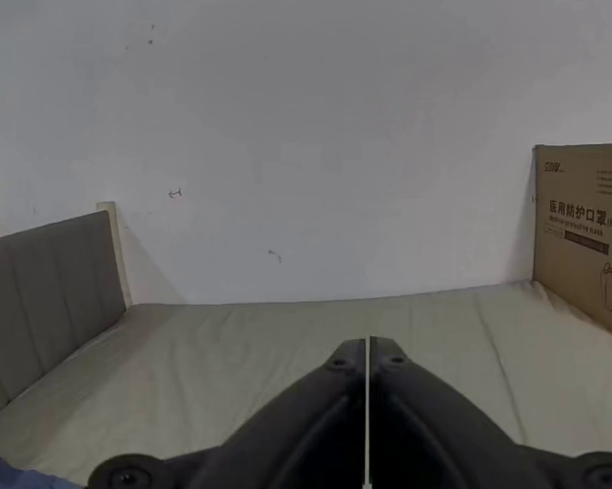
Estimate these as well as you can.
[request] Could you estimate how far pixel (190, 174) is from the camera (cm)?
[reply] 110.1
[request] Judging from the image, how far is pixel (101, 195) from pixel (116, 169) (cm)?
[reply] 12.0
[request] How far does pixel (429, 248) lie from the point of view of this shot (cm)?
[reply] 109.6
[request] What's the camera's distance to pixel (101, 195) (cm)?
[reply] 114.5
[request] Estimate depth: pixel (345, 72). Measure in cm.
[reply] 98.4
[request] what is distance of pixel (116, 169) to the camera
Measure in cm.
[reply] 111.9
